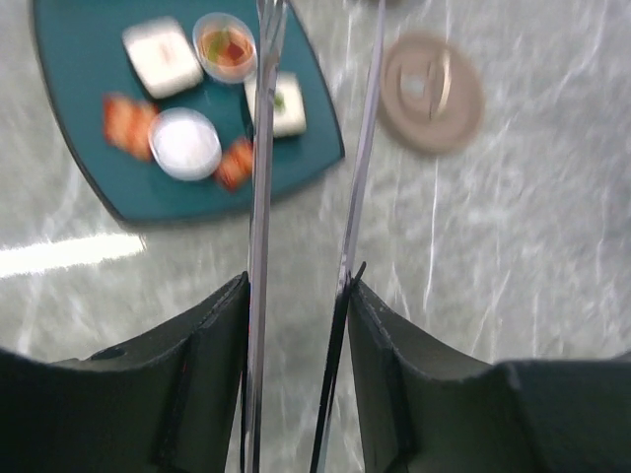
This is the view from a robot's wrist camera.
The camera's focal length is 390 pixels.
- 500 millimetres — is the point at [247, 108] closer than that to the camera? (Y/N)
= Y
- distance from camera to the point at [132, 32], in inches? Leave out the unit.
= 10.3
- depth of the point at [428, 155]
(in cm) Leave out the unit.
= 34.8
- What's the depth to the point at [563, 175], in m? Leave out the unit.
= 0.416
